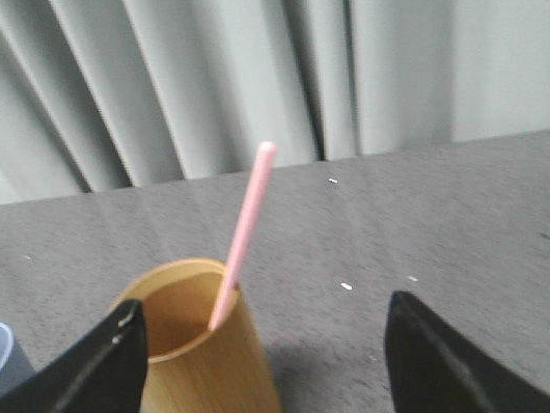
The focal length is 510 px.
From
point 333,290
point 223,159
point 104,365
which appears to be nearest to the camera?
point 104,365

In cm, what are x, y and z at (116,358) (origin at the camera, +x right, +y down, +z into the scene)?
(-2.8, 2.6, 9.0)

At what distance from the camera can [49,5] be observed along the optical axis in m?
0.63

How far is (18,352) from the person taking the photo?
1.126ft

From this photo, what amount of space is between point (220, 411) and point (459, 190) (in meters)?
0.36

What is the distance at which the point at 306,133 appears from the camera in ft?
2.14

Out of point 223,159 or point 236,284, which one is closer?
point 236,284

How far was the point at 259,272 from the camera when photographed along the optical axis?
507mm

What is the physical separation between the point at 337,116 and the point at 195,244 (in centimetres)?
23.1

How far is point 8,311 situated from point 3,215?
0.24m

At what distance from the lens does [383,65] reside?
0.58 m

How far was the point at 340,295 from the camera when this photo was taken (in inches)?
17.99

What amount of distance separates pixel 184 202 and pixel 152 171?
0.354 feet

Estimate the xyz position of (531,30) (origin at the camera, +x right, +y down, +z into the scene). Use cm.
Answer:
(27.6, -18.9, 55.5)

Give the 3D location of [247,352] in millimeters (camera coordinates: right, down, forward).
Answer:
(-16, 84, 297)

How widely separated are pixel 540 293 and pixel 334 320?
6.38 inches

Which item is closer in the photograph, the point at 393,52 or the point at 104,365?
the point at 104,365

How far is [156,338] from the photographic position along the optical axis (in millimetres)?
334

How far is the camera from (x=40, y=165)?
718 millimetres

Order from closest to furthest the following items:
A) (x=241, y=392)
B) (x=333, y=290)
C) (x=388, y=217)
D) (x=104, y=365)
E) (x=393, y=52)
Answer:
(x=104, y=365)
(x=241, y=392)
(x=333, y=290)
(x=388, y=217)
(x=393, y=52)

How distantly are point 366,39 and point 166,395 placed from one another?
43.8 cm

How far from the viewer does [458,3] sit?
0.57 metres

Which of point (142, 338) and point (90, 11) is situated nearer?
point (142, 338)
